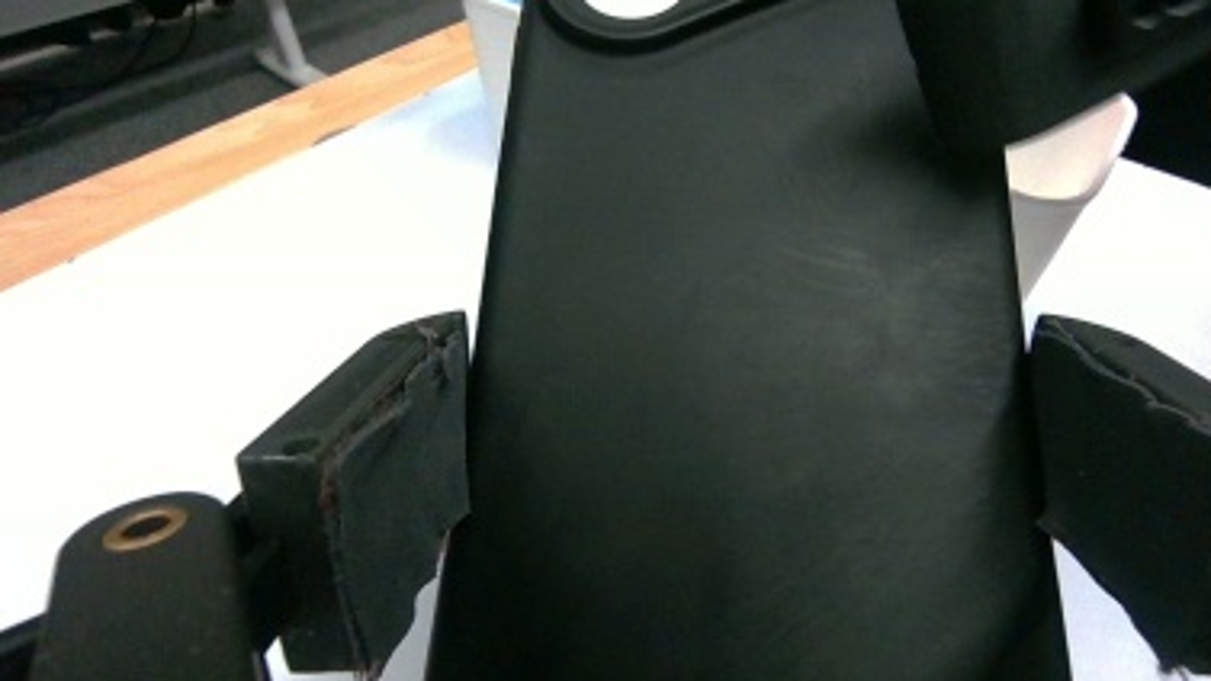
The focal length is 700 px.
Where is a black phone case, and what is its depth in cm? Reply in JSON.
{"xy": [750, 544], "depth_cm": 8.2}
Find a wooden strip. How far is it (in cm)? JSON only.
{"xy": [91, 210], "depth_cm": 36.6}
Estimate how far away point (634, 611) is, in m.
0.080
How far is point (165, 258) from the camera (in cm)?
31.4
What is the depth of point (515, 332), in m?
0.088
